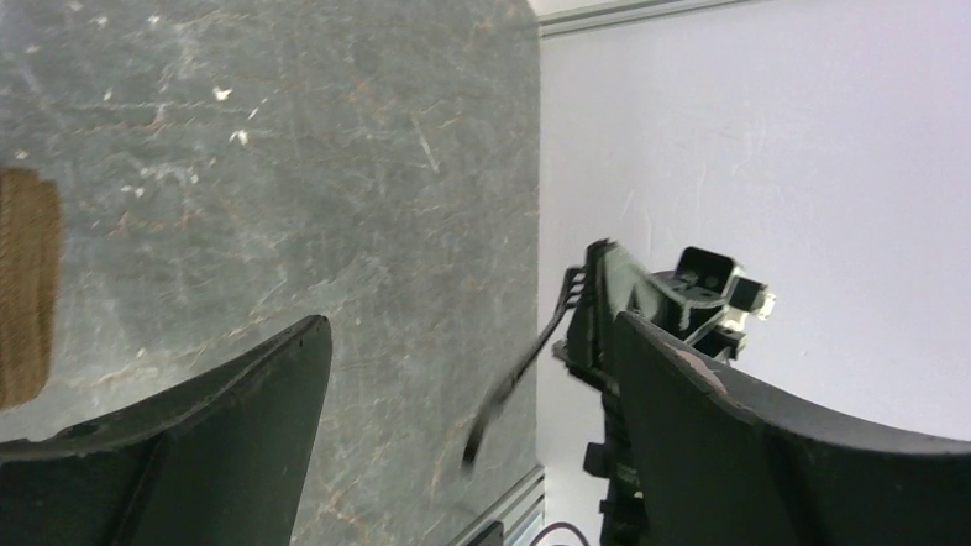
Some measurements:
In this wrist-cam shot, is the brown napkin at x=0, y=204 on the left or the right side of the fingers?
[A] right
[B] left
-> B
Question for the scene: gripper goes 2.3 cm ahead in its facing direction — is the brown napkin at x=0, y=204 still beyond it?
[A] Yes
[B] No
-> A
